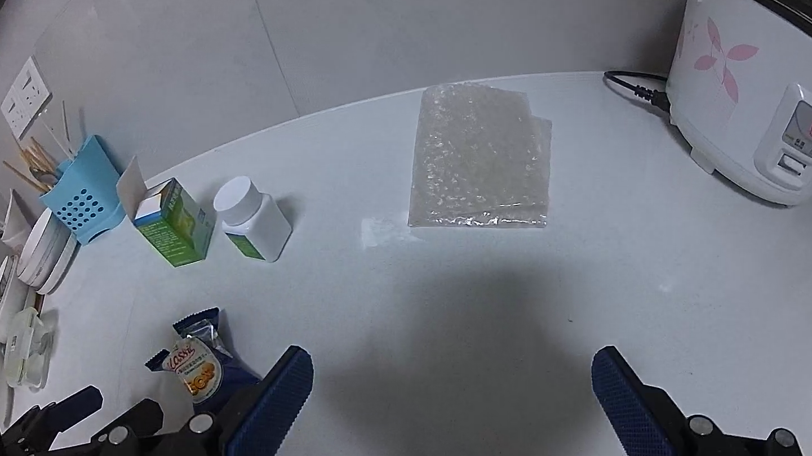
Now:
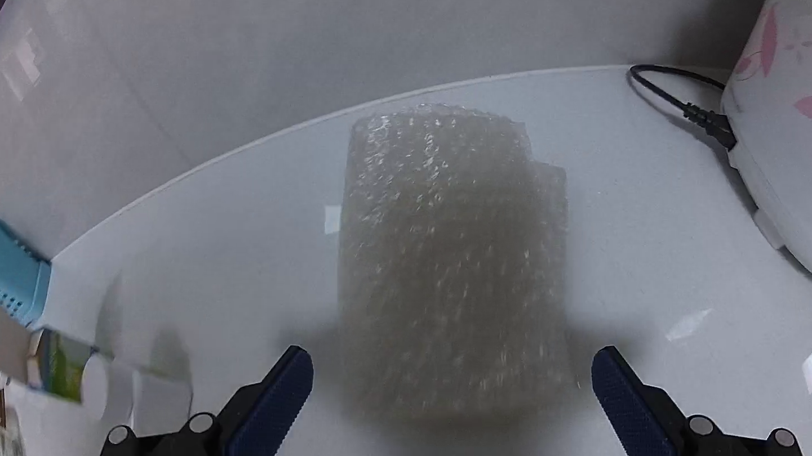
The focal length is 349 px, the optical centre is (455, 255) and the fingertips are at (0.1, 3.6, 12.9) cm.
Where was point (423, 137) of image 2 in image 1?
[466, 97]
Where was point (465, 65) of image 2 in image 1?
[493, 65]
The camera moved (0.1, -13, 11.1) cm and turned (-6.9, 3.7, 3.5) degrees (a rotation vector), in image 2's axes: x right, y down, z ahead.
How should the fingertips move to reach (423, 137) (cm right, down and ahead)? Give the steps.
Match in image 1: (466, 97)
Lens distortion: too large to triangulate
Depth ≈ 19.7 cm
Right of the camera ≈ -1.9 cm
Down from the camera ≈ -7.0 cm
From the fingertips = (right, down, depth) − fingertips = (-1.9, -7.0, 19.7) − (0.1, 3.6, 12.9) = (-2.0, -10.6, 6.8) cm
Between the fingers? no
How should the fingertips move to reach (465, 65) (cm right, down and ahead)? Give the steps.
Match in image 1: (493, 65)
Lens distortion: too large to triangulate
Depth ≈ 23.8 cm
Right of the camera ≈ 0.7 cm
Down from the camera ≈ -14.5 cm
From the fingertips = (right, down, depth) − fingertips = (0.7, -14.5, 23.8) − (0.1, 3.6, 12.9) = (0.6, -18.1, 10.9) cm
Between the fingers? no
